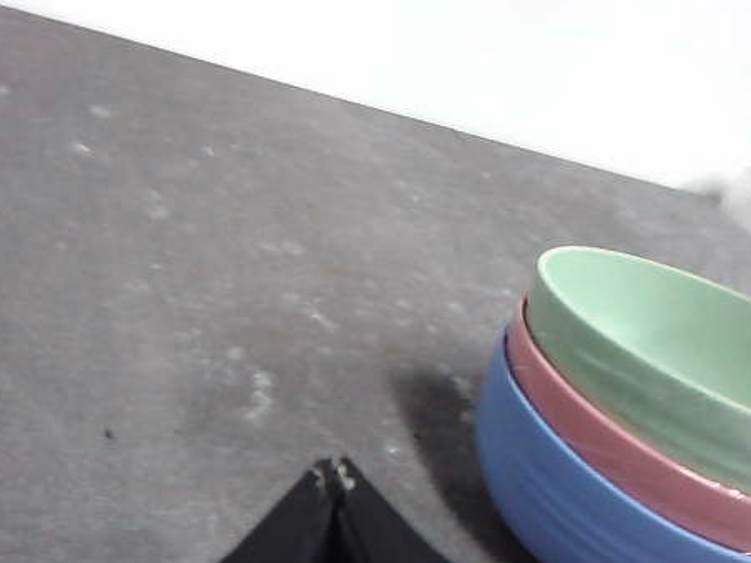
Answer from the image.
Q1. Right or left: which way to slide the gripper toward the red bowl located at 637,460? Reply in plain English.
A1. Right for the red bowl located at 637,460.

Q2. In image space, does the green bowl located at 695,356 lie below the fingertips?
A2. No.

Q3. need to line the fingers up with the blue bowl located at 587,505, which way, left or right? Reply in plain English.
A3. Going by the photo, right.

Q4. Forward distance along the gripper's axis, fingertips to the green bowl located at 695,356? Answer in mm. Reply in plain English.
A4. Approx. 218 mm.

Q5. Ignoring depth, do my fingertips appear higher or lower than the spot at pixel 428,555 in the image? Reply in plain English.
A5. The fingertips are higher in the image.

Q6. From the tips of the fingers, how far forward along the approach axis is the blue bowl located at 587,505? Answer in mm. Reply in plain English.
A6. Around 111 mm forward.

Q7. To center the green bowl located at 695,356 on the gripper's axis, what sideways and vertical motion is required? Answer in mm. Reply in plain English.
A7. Move 172 mm right and 66 mm down.

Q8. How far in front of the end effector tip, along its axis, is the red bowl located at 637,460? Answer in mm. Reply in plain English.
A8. 103 mm or so.

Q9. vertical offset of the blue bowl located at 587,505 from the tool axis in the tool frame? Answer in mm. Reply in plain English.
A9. Estimate: 78 mm down.

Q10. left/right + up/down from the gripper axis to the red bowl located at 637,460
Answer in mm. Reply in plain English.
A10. Shift 100 mm right and 55 mm down.

